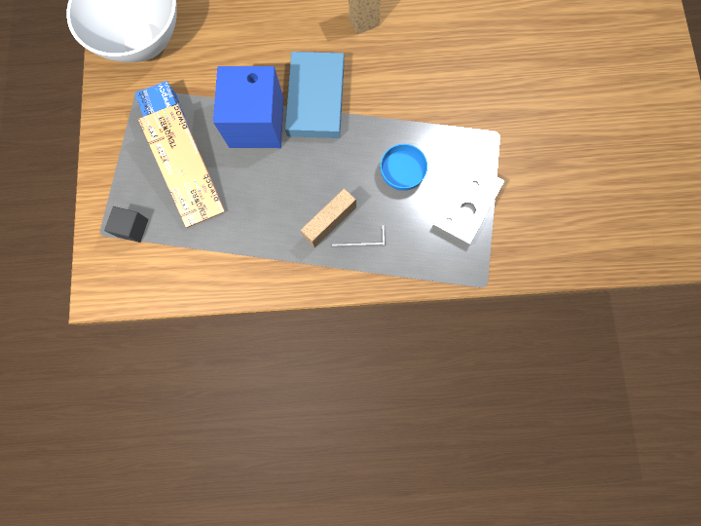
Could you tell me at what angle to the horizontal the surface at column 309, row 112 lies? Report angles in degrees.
0°.

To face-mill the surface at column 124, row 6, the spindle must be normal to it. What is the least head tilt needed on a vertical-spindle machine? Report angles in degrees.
53°.

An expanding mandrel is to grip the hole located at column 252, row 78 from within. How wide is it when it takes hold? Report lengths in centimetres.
1.3 centimetres.

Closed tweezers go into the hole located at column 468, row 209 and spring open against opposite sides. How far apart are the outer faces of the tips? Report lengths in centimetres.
1.9 centimetres.

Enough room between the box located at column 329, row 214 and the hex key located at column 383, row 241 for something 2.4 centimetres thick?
No.

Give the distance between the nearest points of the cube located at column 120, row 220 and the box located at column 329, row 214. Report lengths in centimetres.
19.9 centimetres.

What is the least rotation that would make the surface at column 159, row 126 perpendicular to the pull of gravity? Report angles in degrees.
15°.

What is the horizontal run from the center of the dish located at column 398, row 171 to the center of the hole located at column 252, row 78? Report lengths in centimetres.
20.3 centimetres.

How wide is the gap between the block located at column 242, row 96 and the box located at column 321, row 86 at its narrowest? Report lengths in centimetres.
0.7 centimetres.

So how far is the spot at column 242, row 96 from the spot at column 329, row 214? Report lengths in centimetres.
17.1 centimetres.

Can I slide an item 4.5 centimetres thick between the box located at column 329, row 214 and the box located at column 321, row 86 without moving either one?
Yes.

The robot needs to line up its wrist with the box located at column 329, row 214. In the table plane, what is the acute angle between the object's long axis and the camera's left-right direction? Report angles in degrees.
45°.

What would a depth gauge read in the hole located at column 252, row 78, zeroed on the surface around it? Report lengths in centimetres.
1.2 centimetres.

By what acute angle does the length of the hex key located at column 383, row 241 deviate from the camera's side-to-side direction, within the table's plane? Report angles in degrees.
2°.

